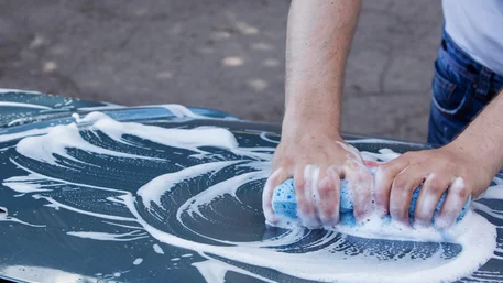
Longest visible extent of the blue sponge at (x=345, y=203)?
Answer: 21.0 cm
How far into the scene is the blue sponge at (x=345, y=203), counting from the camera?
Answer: 129.1 cm
